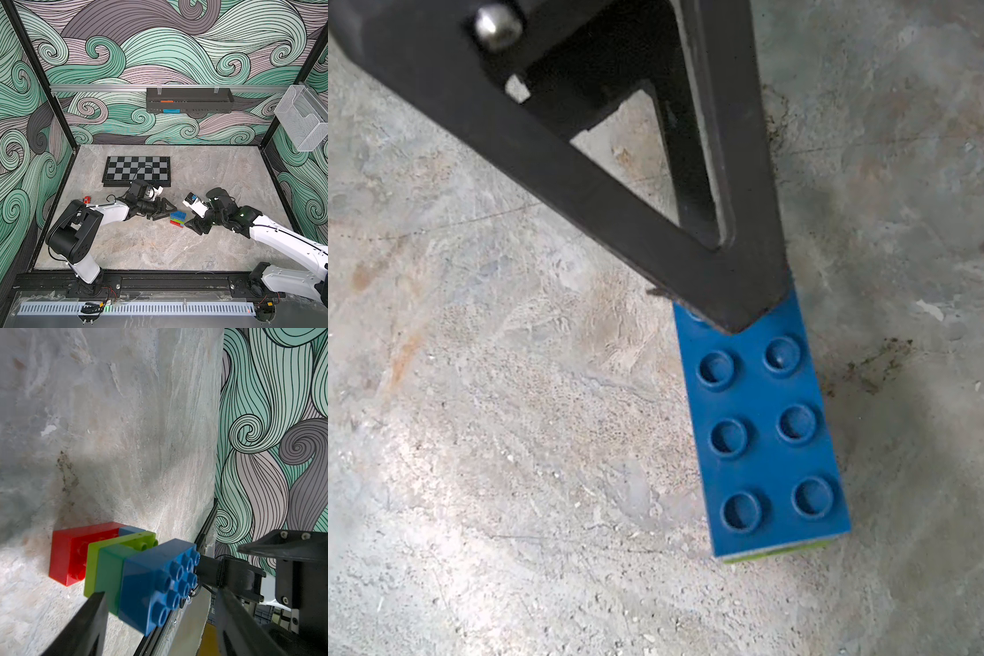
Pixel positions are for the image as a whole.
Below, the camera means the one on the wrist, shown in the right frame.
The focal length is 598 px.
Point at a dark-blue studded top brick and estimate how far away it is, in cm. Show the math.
Position in the image: (763, 428)
Opposite edges: (695, 433), (823, 410)
Apparent span = √((823 − 695)² + (433 − 410)²) = 130 px
Physical span ≈ 3.3 cm
Distance from the camera = focal length × physical span / apparent span = 598 × 3.3 / 130 = 15.2 cm
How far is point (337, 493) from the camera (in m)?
0.230
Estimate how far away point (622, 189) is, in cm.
10.8
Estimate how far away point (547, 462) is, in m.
0.226
